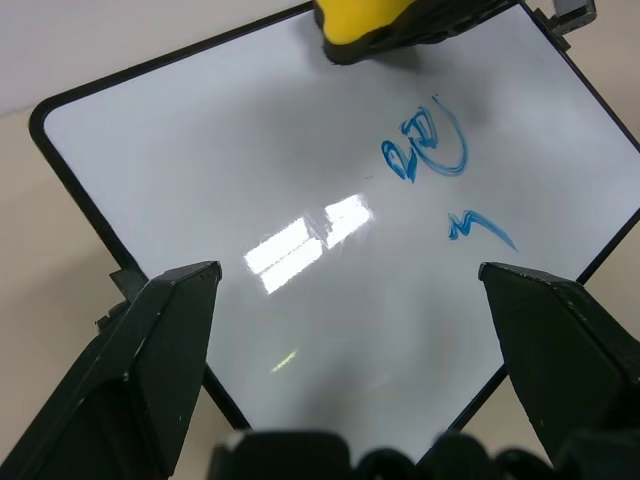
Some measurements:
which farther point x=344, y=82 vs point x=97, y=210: Point x=344, y=82.
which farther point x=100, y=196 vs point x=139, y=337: Point x=100, y=196.
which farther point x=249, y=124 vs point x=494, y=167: Point x=494, y=167.
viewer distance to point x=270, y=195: 0.163 meters.
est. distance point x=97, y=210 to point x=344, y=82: 0.122 meters.
